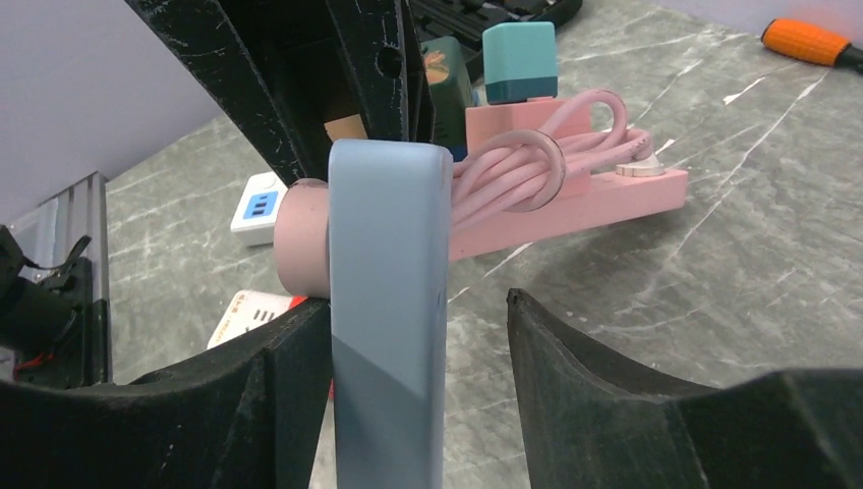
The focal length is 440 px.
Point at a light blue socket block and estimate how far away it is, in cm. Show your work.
Pixel: (391, 177)
Opposite edges: (332, 314), (445, 314)
Size in the image = 445 - 332 = 113 px
True size: about 2.9 cm
Depth = focal length * true size / size in the image = 440 * 2.9 / 113 = 11.3 cm
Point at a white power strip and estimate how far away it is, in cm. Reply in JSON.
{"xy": [252, 223], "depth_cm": 44.1}
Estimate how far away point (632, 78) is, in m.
0.452
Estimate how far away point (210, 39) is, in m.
0.121
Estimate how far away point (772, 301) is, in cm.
28.8
